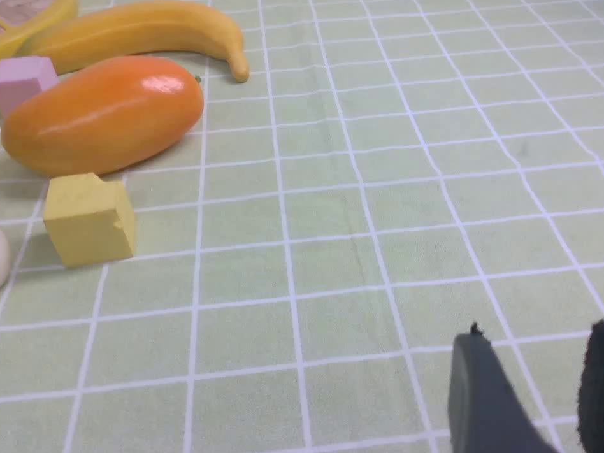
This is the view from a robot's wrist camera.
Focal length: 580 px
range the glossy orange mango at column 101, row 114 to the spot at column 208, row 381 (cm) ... 18
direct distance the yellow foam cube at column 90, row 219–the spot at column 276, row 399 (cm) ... 13
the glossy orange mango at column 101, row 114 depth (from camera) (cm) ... 35
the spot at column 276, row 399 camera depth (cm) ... 25
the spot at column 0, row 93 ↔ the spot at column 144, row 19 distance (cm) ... 13
